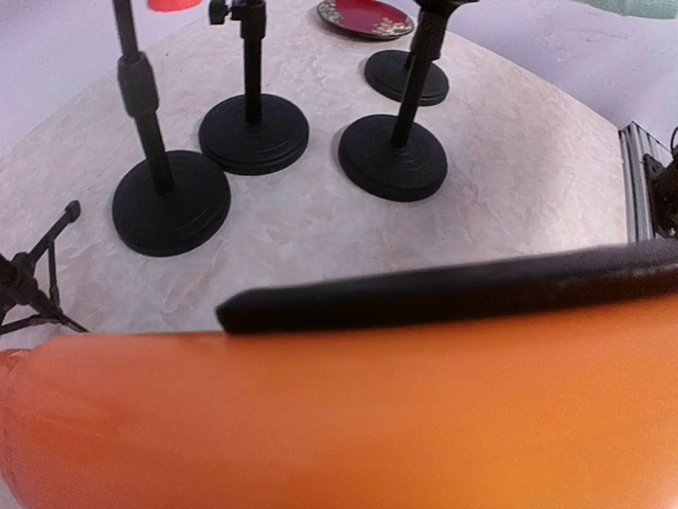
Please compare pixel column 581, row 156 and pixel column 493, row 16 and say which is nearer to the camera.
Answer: pixel column 581, row 156
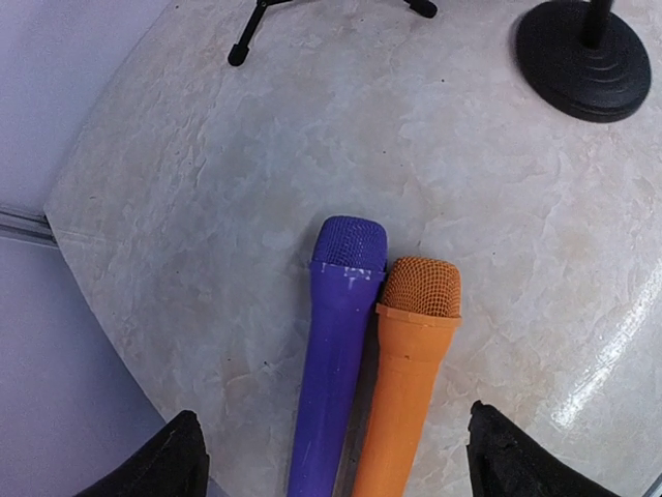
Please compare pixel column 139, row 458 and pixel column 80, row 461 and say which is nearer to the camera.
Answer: pixel column 139, row 458
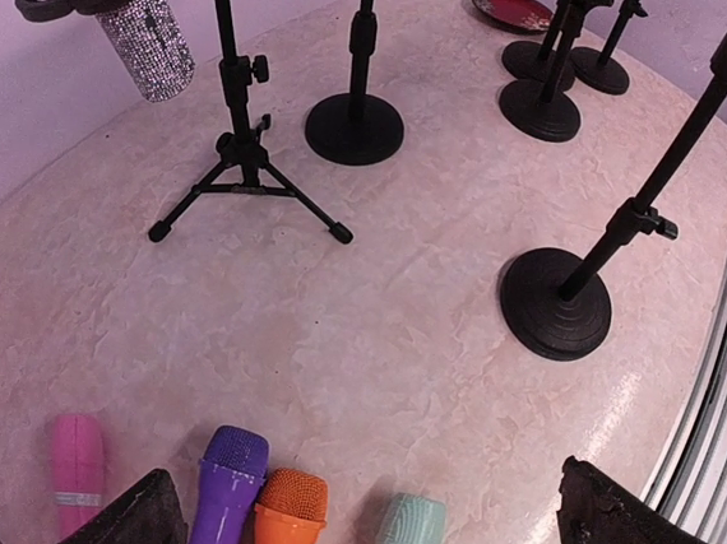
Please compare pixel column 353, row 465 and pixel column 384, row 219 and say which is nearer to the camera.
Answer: pixel column 353, row 465
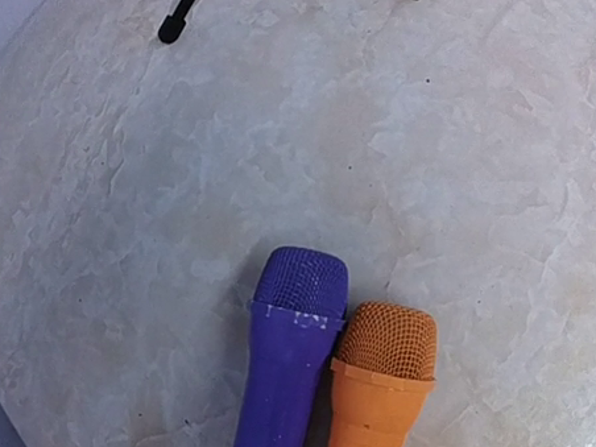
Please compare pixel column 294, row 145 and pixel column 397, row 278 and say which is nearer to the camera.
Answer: pixel column 397, row 278
